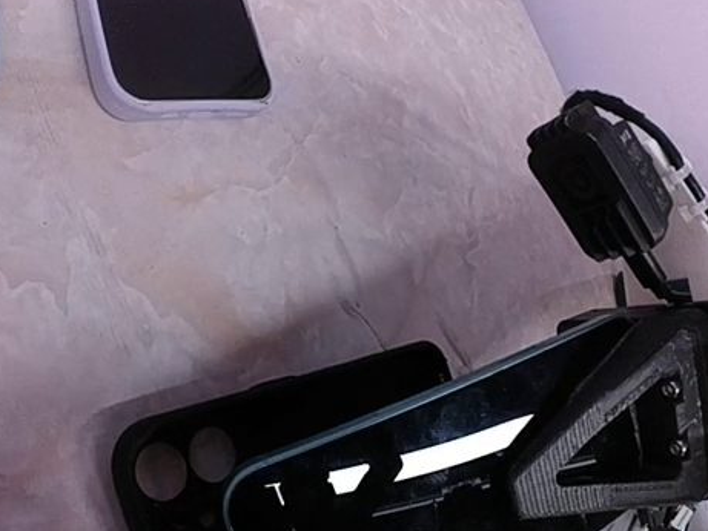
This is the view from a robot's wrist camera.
What's the depth to the surface at (570, 312)?
Somewhere near 0.39 m.
what depth is the surface at (621, 209) at
I'd say 0.16 m.
In this image, is the surface at (224, 74) over 0.1 m away from the camera?
Yes.
Estimate how far from the lens the surface at (436, 164) is.
It's about 0.31 m away.
Estimate depth: the surface at (221, 306).
It's about 0.17 m away.
between the surface at (479, 83) and the surface at (526, 23) which is further from camera
It would be the surface at (526, 23).
What's the straight distance from the surface at (570, 312) over to the surface at (221, 306)?
The distance is about 0.31 m.
